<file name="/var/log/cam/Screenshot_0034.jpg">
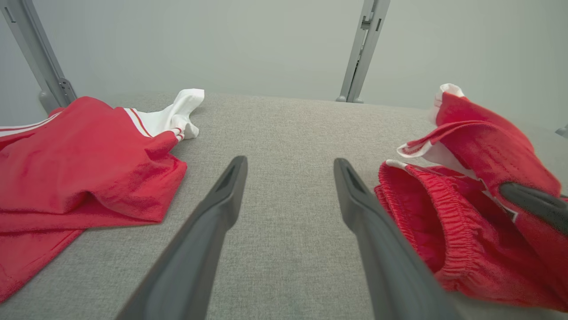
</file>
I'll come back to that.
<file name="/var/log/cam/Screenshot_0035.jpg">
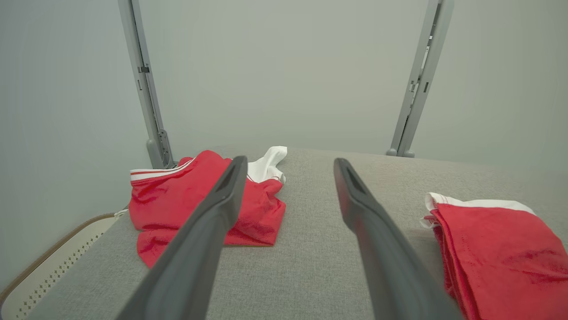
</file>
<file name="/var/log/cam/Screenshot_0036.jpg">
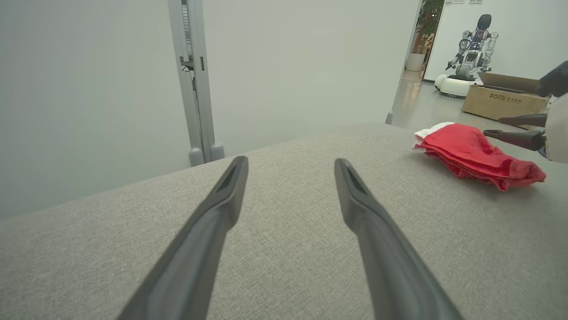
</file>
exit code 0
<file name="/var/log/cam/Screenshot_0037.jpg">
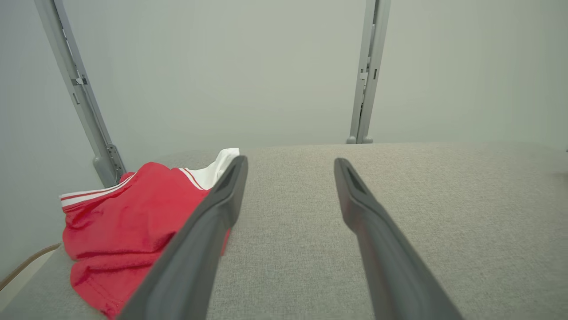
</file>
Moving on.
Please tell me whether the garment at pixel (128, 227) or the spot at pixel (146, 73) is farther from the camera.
spot at pixel (146, 73)

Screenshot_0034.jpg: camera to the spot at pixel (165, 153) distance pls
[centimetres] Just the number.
21

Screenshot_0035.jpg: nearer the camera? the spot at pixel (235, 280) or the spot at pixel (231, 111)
spot at pixel (235, 280)

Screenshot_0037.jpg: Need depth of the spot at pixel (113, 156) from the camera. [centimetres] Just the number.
86

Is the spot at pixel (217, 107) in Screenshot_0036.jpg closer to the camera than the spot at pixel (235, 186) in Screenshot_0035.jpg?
no

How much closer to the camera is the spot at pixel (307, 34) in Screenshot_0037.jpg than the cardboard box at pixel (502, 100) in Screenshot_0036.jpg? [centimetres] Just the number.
126

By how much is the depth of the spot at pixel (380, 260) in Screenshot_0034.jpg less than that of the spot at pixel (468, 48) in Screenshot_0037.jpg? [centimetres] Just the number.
67

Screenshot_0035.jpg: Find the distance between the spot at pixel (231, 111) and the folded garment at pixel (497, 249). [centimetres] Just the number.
83

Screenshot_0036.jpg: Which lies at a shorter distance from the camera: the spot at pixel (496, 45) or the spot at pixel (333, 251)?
spot at pixel (333, 251)

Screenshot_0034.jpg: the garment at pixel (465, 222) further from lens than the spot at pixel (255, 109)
no

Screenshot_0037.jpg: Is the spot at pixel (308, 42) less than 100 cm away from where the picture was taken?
yes

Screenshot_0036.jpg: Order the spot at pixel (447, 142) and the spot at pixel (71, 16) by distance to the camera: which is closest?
spot at pixel (447, 142)

